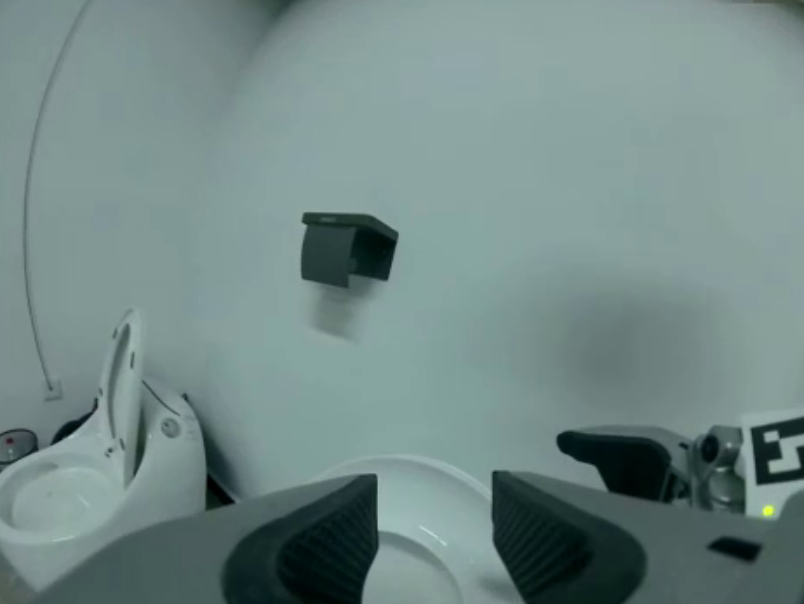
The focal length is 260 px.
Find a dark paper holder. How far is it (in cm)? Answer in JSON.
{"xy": [345, 246], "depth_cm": 45.0}
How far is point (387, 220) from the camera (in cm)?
53.7
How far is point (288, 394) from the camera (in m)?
0.67
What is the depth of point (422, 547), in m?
0.23
